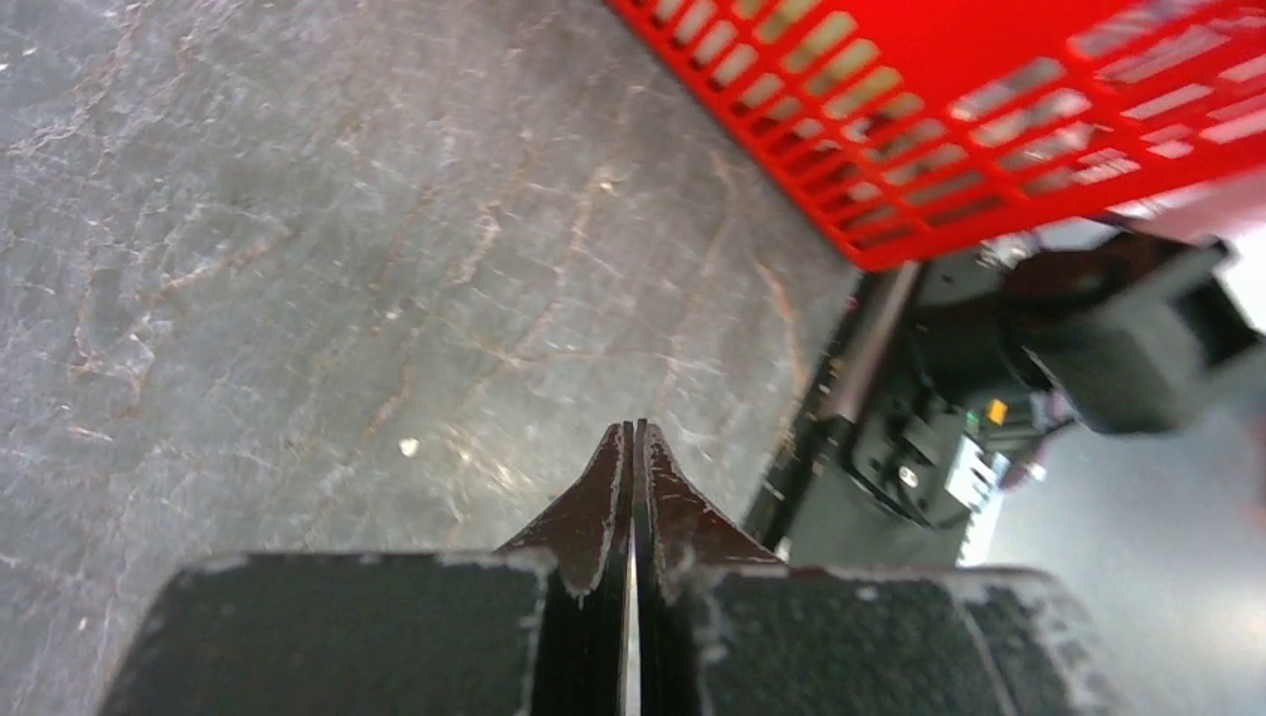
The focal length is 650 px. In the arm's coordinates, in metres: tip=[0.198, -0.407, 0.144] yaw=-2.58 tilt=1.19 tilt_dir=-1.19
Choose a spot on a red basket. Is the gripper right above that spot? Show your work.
Red basket: pixel (965, 120)
Spot straight below the gripper: (501, 484)
Gap right in the picture: about 0.156 m
Gap up in the picture: about 0.145 m
Picture right, in the arm's axes = (cos(yaw), sin(yaw)) = (cos(-2.58), sin(-2.58)) = (-0.846, -0.533)
Picture up, in the arm's axes = (-sin(yaw), cos(yaw)) = (0.533, -0.846)
Move = gap right * picture right + gap up * picture up = 0.156 * (-0.846, -0.533) + 0.145 * (0.533, -0.846) = (-0.055, -0.206) m
New position = tip + move = (0.198, -0.407) + (-0.055, -0.206) = (0.143, -0.613) m
Length of the move = sqrt((-0.055)^2 + (-0.206)^2) = 0.213 m
Lined up (within 0.02 m)? 0.213 >= 0.02, so no
